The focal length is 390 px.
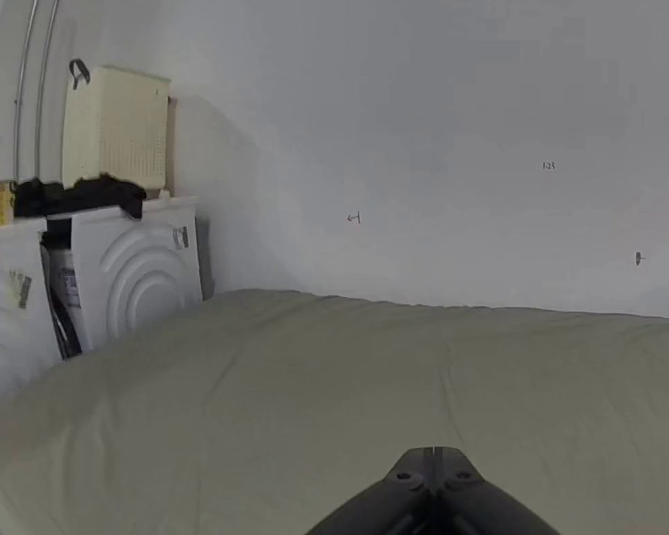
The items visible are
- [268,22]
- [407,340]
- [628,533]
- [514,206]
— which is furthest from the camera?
[268,22]

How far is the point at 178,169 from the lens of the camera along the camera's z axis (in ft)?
5.25

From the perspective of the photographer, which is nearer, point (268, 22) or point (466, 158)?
point (466, 158)

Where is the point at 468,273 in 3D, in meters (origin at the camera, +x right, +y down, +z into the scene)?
(0.441, 0.018, 1.237)

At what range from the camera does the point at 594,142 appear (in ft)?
3.30

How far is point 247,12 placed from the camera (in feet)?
4.48

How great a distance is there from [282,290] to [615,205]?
1173 mm

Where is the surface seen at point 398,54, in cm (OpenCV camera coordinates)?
(18.2, -72.4, 119.0)

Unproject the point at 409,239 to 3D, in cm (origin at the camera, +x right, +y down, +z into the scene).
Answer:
(25.1, -9.4, 129.2)

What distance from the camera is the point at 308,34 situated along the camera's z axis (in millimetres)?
1292

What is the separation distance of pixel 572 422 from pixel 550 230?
0.78 m

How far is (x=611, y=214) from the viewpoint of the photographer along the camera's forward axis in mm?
1025

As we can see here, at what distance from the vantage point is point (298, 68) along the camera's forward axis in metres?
1.33

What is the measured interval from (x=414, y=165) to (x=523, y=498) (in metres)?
1.06

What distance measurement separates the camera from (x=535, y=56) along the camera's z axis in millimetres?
1025

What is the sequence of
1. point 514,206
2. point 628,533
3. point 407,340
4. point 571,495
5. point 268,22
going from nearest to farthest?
1. point 628,533
2. point 571,495
3. point 407,340
4. point 514,206
5. point 268,22

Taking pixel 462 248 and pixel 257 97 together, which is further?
pixel 257 97

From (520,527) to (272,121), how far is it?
4.894 ft

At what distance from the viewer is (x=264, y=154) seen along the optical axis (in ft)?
4.71

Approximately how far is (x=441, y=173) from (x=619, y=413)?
915 mm

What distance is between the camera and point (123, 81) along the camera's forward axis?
122.4cm

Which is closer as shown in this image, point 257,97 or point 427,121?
point 427,121

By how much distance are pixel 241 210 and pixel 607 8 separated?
1.52 metres
